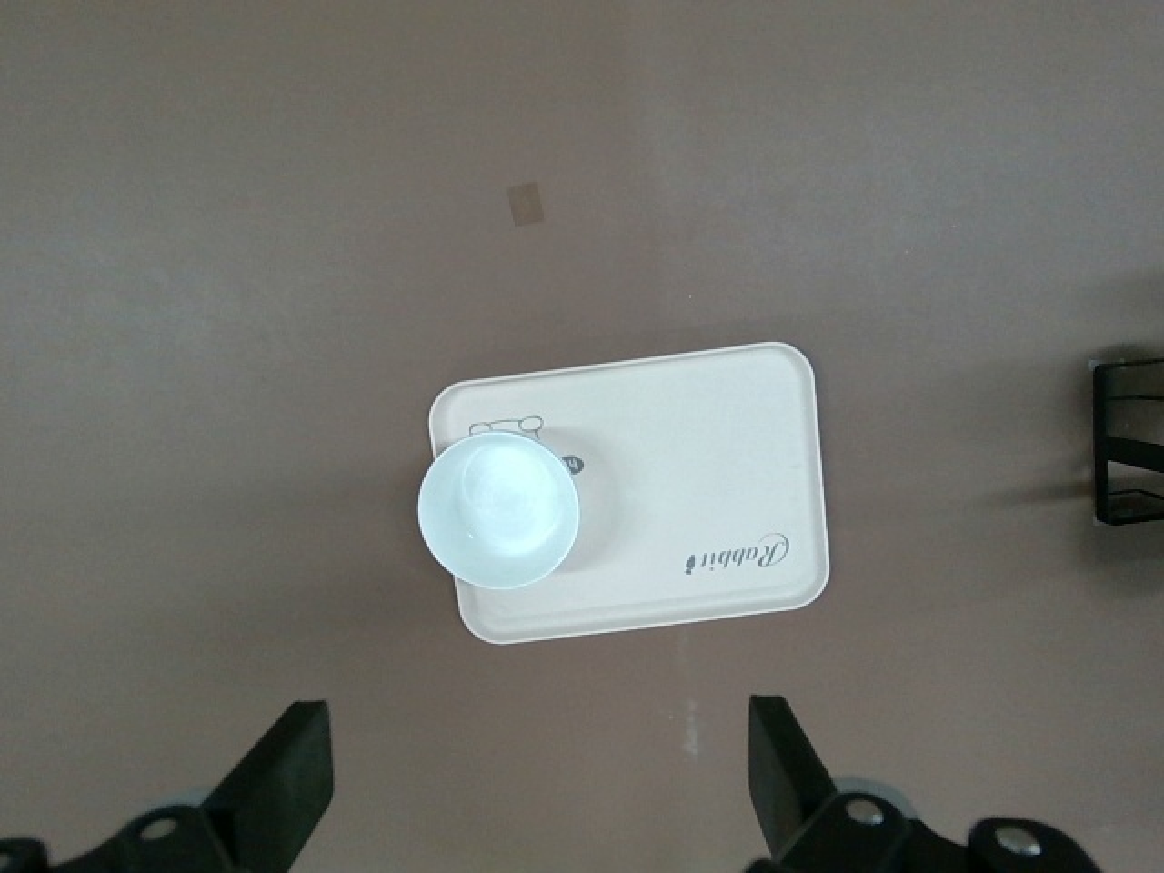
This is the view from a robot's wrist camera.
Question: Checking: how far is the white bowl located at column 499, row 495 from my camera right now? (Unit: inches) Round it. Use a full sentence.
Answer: In camera coordinates, the white bowl located at column 499, row 495 has a depth of 22 in.

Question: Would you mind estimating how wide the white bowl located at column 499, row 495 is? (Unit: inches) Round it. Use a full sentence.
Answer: The breadth of the white bowl located at column 499, row 495 is about 5 in.

